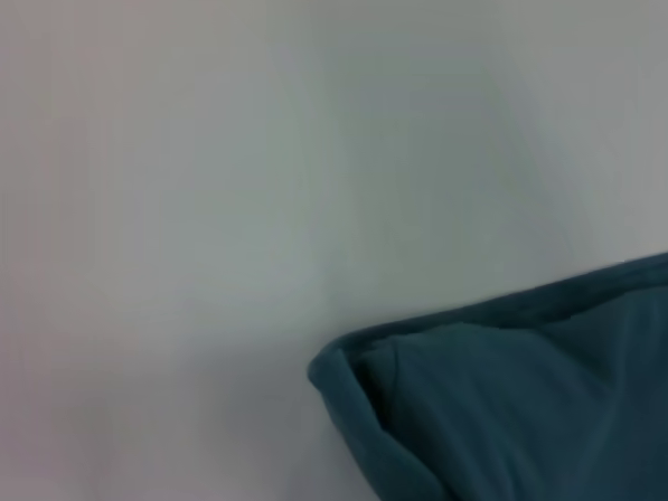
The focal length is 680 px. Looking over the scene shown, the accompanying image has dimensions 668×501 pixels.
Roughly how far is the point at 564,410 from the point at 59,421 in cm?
19.4

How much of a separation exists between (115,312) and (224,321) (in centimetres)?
4.0

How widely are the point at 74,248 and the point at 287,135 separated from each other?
0.106 meters

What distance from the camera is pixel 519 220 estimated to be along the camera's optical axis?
334 mm

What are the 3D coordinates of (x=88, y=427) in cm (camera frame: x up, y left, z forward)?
(-6.1, 8.4, 23.7)

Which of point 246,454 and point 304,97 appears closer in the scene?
point 246,454

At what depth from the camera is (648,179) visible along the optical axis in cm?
37.5

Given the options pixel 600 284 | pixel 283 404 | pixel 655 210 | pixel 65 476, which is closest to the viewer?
pixel 65 476

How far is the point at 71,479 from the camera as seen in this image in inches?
9.00

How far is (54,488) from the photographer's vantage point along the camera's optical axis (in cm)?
22.6

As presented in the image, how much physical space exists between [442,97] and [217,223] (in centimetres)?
14.1

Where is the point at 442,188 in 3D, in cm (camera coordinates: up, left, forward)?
(3.0, -5.2, 32.7)

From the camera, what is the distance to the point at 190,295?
266 mm

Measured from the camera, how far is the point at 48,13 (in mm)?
297

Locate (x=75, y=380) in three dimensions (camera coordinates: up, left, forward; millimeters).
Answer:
(-46, 91, 241)

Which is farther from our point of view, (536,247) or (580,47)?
(580,47)

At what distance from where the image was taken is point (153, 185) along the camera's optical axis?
0.920ft

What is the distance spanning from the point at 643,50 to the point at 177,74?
285mm

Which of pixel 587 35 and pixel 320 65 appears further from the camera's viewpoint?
pixel 587 35

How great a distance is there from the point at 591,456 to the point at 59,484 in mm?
204

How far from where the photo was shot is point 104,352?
0.248m

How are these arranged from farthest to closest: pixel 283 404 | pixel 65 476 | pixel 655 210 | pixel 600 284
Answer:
pixel 655 210
pixel 600 284
pixel 283 404
pixel 65 476

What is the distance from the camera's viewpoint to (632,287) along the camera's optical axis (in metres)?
0.317
